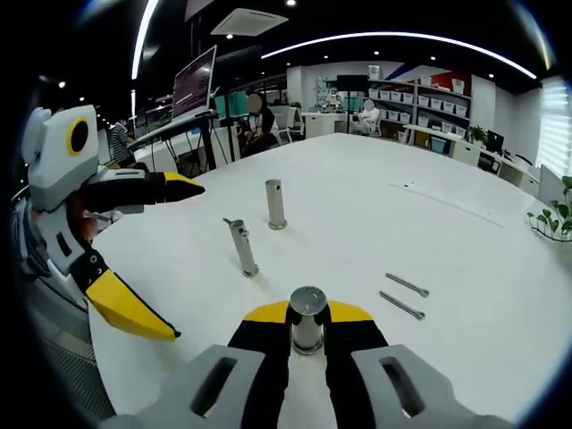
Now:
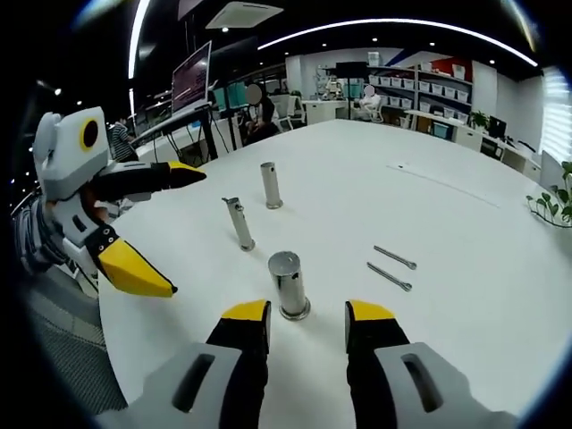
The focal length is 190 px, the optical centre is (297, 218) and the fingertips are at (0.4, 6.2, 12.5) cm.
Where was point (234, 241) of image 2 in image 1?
[235, 265]
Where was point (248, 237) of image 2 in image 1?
[251, 262]
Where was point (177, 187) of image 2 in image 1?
[173, 200]
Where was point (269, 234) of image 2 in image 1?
[273, 258]
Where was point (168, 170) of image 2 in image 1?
[163, 181]
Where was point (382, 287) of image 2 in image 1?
[394, 316]
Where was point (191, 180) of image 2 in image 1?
[188, 193]
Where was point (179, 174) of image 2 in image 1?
[175, 187]
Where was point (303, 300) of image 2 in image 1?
[318, 335]
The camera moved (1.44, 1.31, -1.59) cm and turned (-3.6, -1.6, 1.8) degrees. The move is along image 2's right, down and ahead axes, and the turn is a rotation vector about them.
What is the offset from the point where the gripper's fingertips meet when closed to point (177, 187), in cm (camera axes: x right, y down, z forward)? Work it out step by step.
Same point in image 1: (173, 200)
Lens distortion: too large to triangulate
Depth ≈ 17.5 cm
Right of the camera ≈ -13.1 cm
Down from the camera ≈ -3.4 cm
Offset = (right, down, depth) − fingertips = (-13.1, -3.4, 17.5) − (0.4, 6.2, 12.5) = (-13.5, -9.6, 5.0) cm
Between the fingers? no
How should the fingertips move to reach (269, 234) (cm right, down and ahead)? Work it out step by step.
Same point in image 1: (273, 258)
Lens distortion: too large to triangulate
Depth ≈ 22.7 cm
Right of the camera = (x − centre x) × depth ÷ focal length = (269 − 297) × 22.7 ÷ 190 = -3.3 cm
Down from the camera = (y − centre y) × depth ÷ focal length = (234 − 218) × 22.7 ÷ 190 = 1.9 cm
Offset = (right, down, depth) − fingertips = (-3.3, 1.9, 22.7) − (0.4, 6.2, 12.5) = (-3.7, -4.3, 10.2) cm
Between the fingers? no
